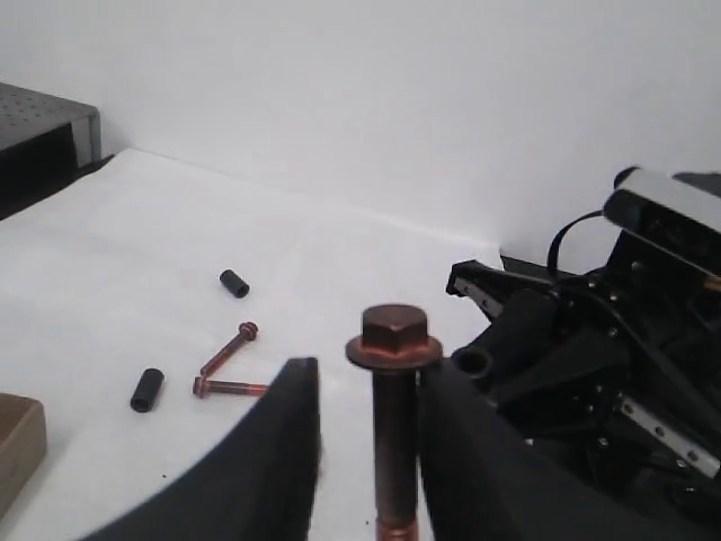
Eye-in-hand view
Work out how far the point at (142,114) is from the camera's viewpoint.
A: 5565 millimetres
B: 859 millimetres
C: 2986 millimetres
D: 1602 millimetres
B: 859 millimetres
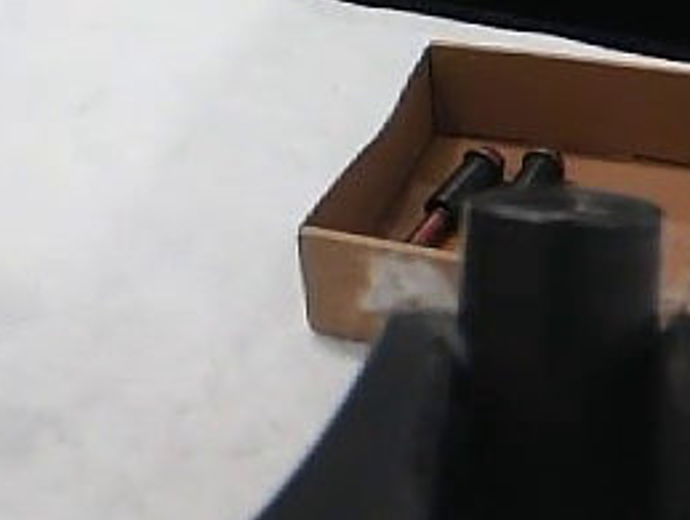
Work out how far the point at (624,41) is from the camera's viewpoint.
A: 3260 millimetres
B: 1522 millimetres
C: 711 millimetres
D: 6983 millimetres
C: 711 millimetres
